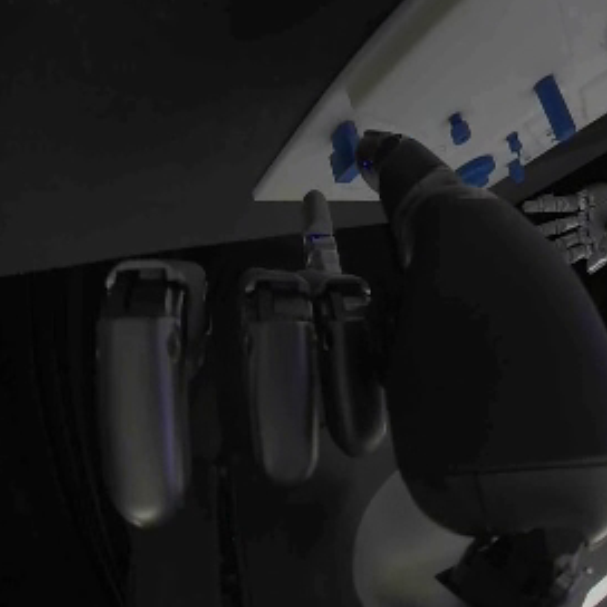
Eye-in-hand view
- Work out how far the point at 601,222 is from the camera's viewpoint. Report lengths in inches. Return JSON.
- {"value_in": 11.8}
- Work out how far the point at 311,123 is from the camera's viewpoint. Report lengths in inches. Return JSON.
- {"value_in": 6.4}
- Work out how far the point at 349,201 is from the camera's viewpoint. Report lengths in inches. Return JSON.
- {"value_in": 11.9}
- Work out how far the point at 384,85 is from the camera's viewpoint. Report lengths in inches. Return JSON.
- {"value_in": 4.8}
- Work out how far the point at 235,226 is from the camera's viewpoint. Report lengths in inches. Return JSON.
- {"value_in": 10.9}
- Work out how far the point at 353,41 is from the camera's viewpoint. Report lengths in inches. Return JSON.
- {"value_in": 4.7}
